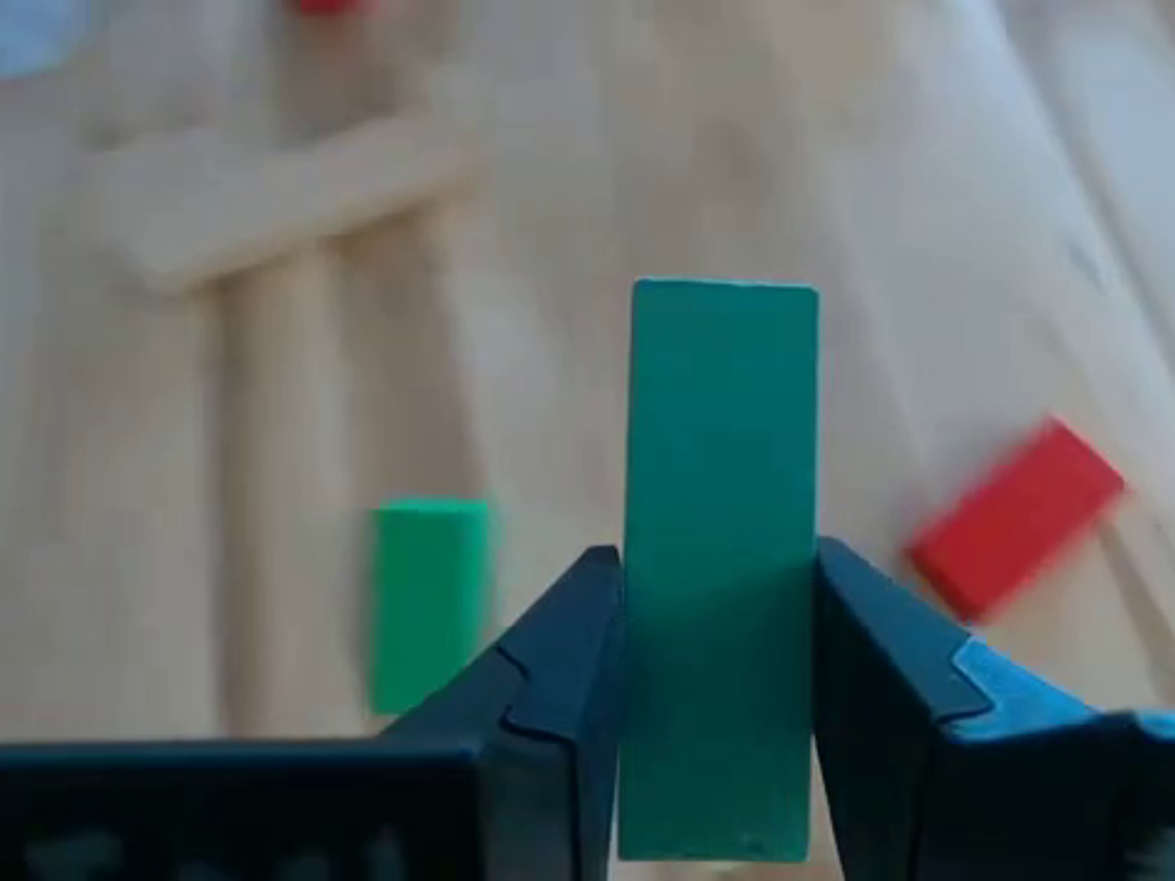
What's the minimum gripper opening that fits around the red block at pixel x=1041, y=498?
My estimate is 0.027 meters.
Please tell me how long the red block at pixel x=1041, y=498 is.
0.064 meters.
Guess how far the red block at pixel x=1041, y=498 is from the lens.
Close to 0.230 meters.
